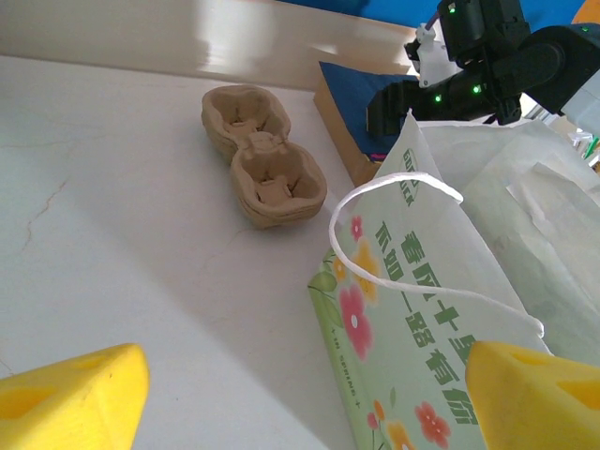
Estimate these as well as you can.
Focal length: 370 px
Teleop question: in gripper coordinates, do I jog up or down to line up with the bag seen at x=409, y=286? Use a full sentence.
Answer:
In the tool frame, pointing straight at the bag seen at x=409, y=286 requires the gripper to move down.
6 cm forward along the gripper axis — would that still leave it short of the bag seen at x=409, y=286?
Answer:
Yes.
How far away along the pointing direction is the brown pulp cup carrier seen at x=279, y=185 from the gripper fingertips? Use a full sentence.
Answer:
The approach depth from the fingertips to the brown pulp cup carrier seen at x=279, y=185 is about 38.4 cm.
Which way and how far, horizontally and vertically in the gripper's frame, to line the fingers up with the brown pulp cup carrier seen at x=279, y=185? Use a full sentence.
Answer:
To center the brown pulp cup carrier seen at x=279, y=185 on the tool axis, the gripper moves 3.1 cm to the left and 8.9 cm down.
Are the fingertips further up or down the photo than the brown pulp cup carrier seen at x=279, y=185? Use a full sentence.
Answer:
In the photo, the fingertips appear further down.
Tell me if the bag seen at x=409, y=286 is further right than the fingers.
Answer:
Yes.
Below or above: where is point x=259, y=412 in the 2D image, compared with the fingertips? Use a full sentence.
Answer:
In the 2D image, point x=259, y=412 is below the fingertips.
